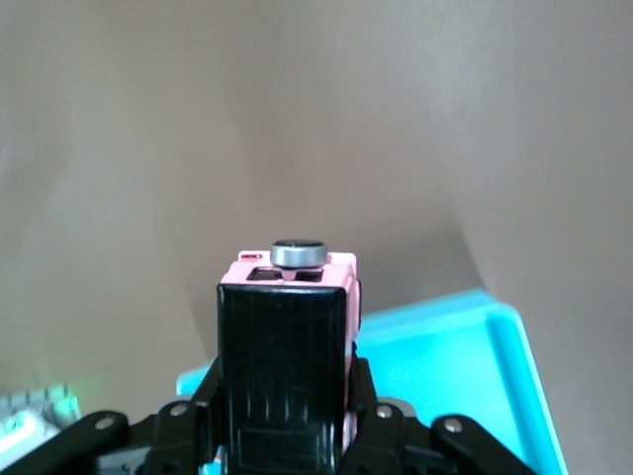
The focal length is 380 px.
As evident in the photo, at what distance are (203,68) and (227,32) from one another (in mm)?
49

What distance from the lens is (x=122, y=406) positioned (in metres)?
0.523

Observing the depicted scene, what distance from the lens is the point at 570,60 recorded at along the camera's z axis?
1.134ft

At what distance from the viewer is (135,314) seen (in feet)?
1.642

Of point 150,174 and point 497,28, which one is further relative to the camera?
point 150,174

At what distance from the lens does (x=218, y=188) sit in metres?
0.450

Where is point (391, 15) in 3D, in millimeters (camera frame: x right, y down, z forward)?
(72, -224, 380)

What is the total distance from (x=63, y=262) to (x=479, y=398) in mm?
550

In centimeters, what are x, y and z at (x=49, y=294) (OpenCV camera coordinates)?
(-37.9, 7.8, 53.4)

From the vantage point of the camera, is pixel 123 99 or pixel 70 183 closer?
pixel 123 99

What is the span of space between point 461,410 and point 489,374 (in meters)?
0.050

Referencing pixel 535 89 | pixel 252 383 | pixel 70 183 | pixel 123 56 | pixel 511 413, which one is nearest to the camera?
pixel 252 383

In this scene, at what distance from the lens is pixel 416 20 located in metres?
0.374

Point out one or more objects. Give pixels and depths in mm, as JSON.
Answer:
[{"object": "turquoise bin", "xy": [475, 367], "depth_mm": 396}, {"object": "black roof panel", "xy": [285, 356], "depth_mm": 131}, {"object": "pink jeep toy", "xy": [341, 298], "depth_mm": 127}]

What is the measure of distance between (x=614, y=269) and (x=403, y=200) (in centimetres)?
20.6

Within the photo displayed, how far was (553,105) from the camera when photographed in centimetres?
35.3

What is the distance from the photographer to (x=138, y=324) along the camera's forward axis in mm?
501

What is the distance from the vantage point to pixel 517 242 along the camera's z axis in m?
0.373
